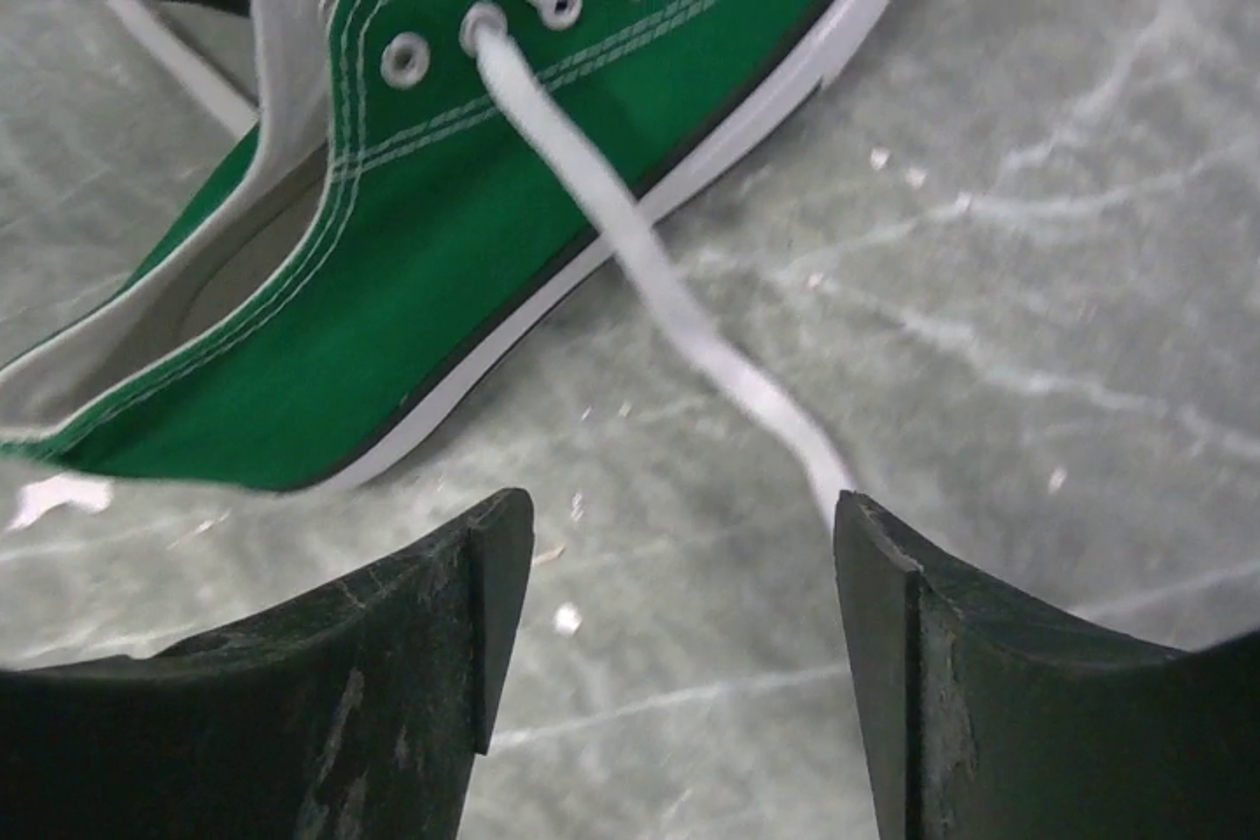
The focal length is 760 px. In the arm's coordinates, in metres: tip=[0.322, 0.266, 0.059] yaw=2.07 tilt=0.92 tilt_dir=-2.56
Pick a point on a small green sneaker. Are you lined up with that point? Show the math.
Small green sneaker: at (415, 205)
Going straight down, the gripper lands at: (709, 496)
Error right in the picture: about -0.056 m
Error up in the picture: about 0.062 m
Picture right, in the arm's axes = (cos(yaw), sin(yaw)) = (cos(2.07), sin(2.07)) = (-0.479, 0.878)
Picture up, in the arm's axes = (-sin(yaw), cos(yaw)) = (-0.878, -0.479)
Move = error right * picture right + error up * picture up = -0.056 * (-0.479, 0.878) + 0.062 * (-0.878, -0.479) = (-0.028, -0.079) m
New position = tip + move = (0.322, 0.266) + (-0.028, -0.079) = (0.294, 0.187) m
Distance to move = sqrt((-0.028)^2 + (-0.079)^2) = 0.084 m
Lined up (within 0.02 m)? 0.084 >= 0.02, so no
